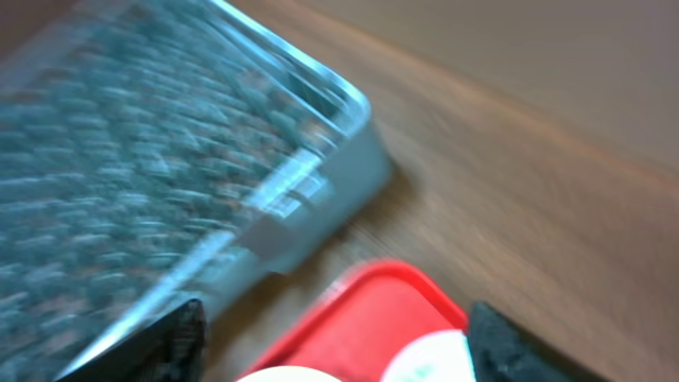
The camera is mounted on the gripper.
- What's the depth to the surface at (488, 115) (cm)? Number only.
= 37.9
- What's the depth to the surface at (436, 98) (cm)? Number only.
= 40.8
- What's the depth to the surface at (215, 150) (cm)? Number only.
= 44.3
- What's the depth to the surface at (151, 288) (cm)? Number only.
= 37.6
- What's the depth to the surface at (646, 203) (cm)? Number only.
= 29.8
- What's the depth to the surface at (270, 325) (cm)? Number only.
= 33.9
